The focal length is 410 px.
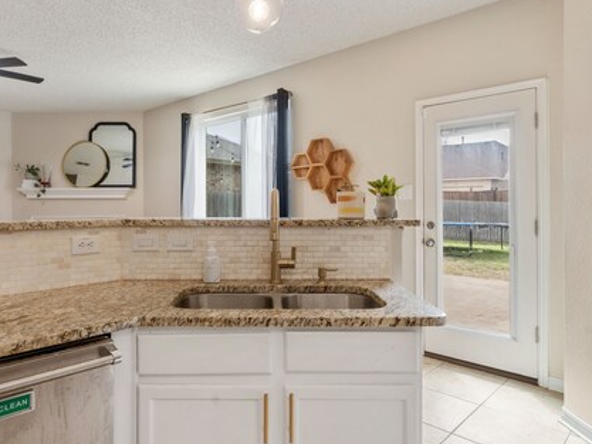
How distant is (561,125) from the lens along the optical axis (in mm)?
2701

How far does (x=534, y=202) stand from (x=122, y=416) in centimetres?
272

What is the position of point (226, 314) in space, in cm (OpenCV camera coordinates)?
(-20, 27, 118)

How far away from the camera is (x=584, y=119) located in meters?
2.19

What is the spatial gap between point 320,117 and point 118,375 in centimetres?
324

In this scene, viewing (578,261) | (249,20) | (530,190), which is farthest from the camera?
(530,190)

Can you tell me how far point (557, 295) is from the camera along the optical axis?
8.91 feet

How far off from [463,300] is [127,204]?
4550 mm

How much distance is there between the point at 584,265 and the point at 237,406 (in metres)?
1.94

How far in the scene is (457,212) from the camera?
309 centimetres

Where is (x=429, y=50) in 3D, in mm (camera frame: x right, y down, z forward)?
(999, -1294, 3280)

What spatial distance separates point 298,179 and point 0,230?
2908 millimetres

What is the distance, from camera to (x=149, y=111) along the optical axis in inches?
225

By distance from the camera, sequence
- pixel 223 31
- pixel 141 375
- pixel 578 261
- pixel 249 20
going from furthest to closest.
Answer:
pixel 223 31 → pixel 578 261 → pixel 249 20 → pixel 141 375

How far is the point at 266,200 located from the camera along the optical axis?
14.3 feet

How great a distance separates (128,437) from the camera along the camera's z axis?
1133 millimetres

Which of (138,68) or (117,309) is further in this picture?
(138,68)

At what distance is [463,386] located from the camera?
107 inches

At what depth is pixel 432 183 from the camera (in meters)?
3.19

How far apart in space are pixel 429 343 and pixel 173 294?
2.40m

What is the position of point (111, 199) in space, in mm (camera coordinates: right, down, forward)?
(-2605, -312, 5684)

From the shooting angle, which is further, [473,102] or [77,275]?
[473,102]
